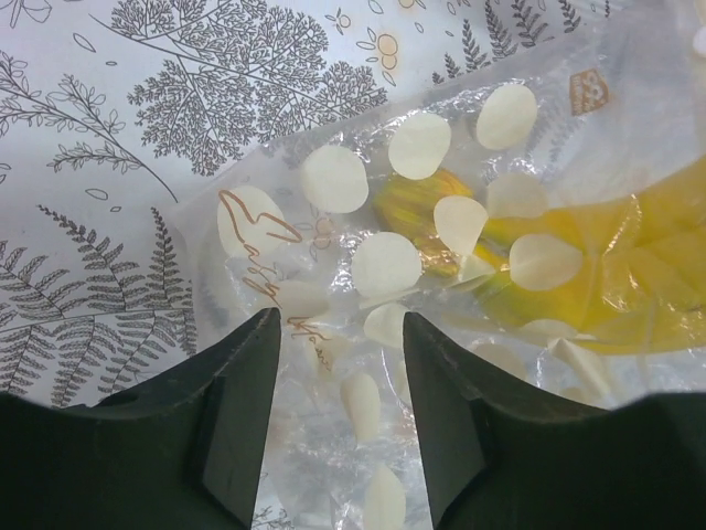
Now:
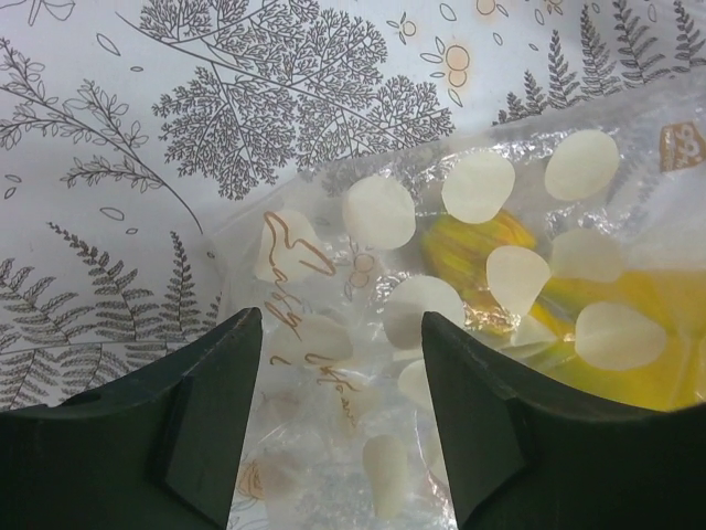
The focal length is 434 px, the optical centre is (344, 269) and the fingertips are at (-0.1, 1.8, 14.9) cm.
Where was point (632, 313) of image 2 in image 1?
[554, 240]
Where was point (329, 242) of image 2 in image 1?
[292, 210]
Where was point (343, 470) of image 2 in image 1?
[324, 411]
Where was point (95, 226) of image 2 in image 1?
[82, 207]
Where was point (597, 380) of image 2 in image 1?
[530, 301]
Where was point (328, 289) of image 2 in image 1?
[296, 255]
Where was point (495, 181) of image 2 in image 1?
[434, 139]
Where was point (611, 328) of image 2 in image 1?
[538, 255]
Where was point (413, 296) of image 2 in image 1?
[374, 252]
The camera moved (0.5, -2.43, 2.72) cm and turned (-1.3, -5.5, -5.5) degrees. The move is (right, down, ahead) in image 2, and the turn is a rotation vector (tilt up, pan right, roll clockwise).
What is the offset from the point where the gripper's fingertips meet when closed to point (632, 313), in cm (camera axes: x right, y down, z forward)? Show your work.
In image 1: (554, 240)
Lens distortion: small
Corrected for the turn = (554, 240) rotated by (1.3, 5.5, 5.5) degrees = (611, 252)
Parallax in y = 252 - 313 = -61 px
Pixels from centre = 252 - 269 = -17 px
Depth = (focal length · move down - pixels from centre · move ahead) / parallax = (434 · (-2.43) - (-17) · 2.72) / (-61) = (-1054.62 - (-46.24)) / (-61) = -1008.38 / (-61) = 16.5 cm
Right of the camera = (x - centre x) · depth / focal length = (632 - 344) · 16.5 / 434 = 10.9 cm
Down from the camera = (y - centre y) · depth / focal length = (313 - 269) · 16.5 / 434 = 1.7 cm
Offset = (right, down, depth) - fingertips = (10.9, 1.7, 16.5) - (-0.1, 1.8, 14.9) = (11.0, -0.1, 1.6) cm
Would the fingertips close on that exact spot? no
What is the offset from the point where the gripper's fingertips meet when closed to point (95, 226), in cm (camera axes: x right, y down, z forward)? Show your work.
In image 1: (82, 207)
Lens distortion: small
Corrected for the turn = (82, 207) rotated by (1.3, 5.5, 5.5) degrees = (142, 179)
Parallax in x = 142 - 95 = 47 px
Pixels from centre = 142 - 344 = -202 px
Depth = (focal length · move right - pixels from centre · move ahead) / parallax = (434 · 0.5 - (-202) · 2.72) / 47 = (217 - (-549.44)) / 47 = 766.44 / 47 = 16.3 cm
Right of the camera = (x - centre x) · depth / focal length = (95 - 344) · 16.3 / 434 = -9.4 cm
Down from the camera = (y - centre y) · depth / focal length = (226 - 269) · 16.3 / 434 = -1.6 cm
Offset = (right, down, depth) - fingertips = (-9.4, -1.6, 16.3) - (-0.1, 1.8, 14.9) = (-9.3, -3.4, 1.4) cm
Would the fingertips close on that exact spot? no
